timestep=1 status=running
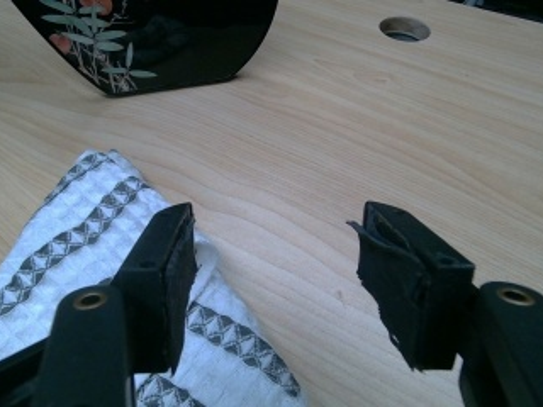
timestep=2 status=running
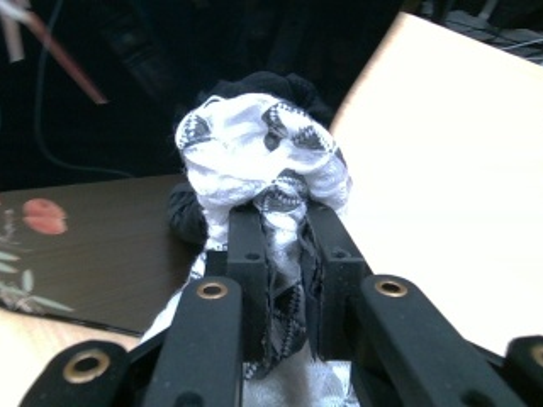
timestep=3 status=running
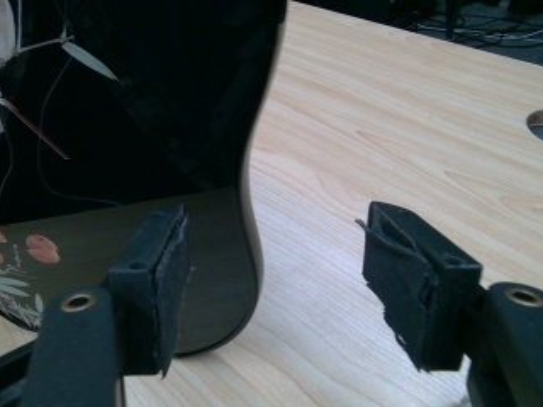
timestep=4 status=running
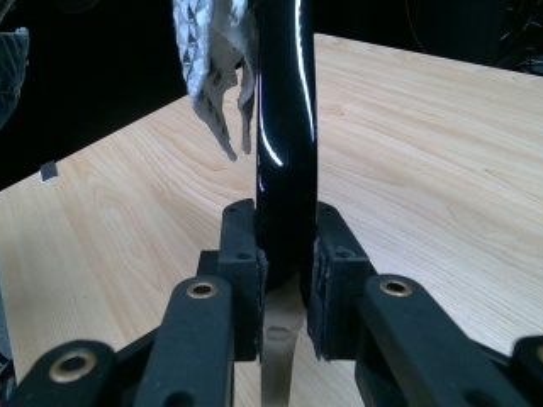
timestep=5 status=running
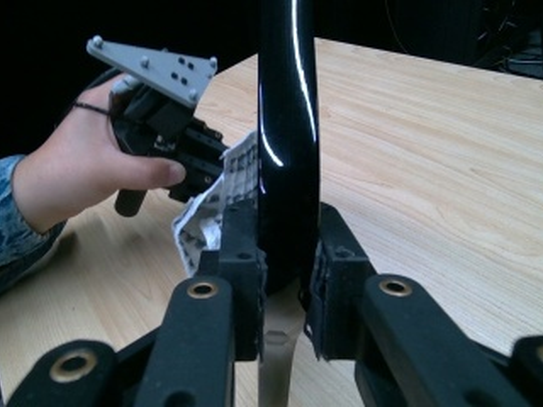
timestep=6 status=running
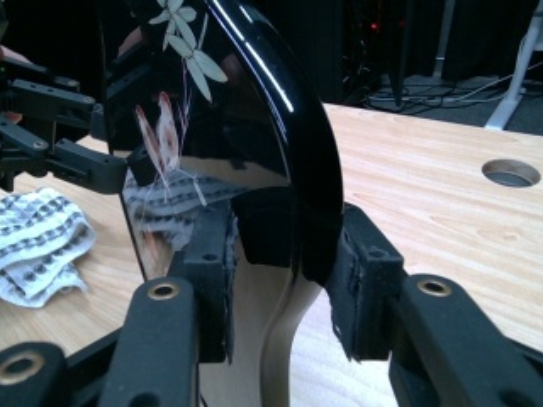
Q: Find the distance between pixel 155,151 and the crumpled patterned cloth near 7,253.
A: Roughly 234 mm.
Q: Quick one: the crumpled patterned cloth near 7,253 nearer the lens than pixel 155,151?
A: No.
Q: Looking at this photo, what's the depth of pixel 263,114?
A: Roughly 85 mm.
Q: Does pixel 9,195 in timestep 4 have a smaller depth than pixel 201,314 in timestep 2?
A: No.
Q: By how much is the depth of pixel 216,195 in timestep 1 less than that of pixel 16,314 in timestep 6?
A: 66 mm.
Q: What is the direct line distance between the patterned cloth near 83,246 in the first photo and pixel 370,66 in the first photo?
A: Roughly 277 mm.
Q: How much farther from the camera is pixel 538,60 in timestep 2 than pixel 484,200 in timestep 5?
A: 1297 mm.
